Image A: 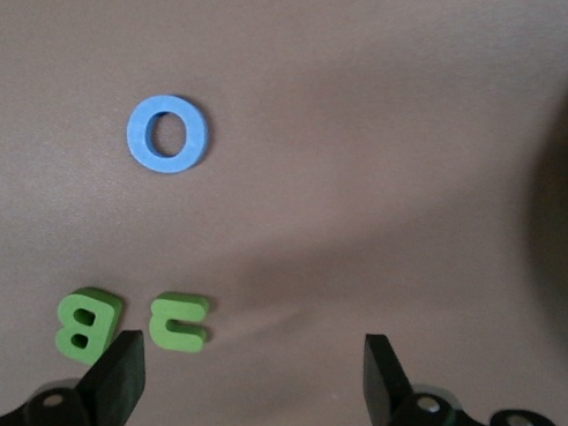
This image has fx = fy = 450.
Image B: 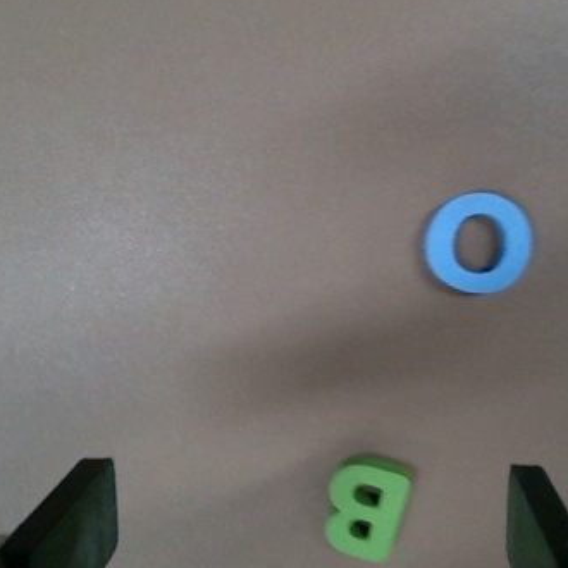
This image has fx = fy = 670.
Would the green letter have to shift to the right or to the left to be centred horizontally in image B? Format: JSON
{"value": "left"}
